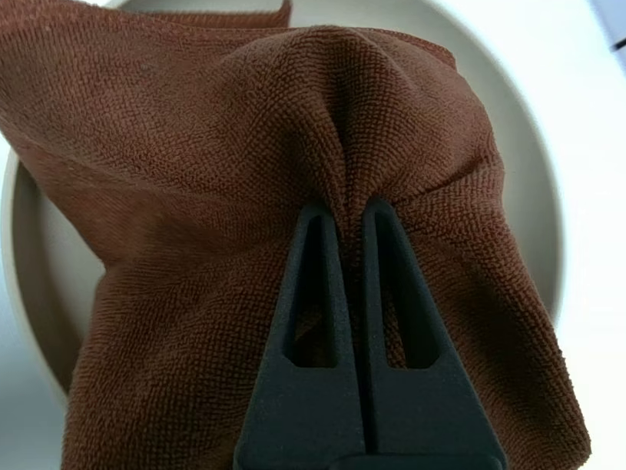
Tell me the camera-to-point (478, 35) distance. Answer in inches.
Roughly 9.7in from the viewpoint.
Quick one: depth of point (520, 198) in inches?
The camera is 10.2in from point (520, 198).
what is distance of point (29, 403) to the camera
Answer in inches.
7.2in or so.
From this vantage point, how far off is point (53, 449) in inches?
Roughly 7.2in from the viewpoint.
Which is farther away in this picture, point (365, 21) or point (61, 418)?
Point (365, 21) is more distant.
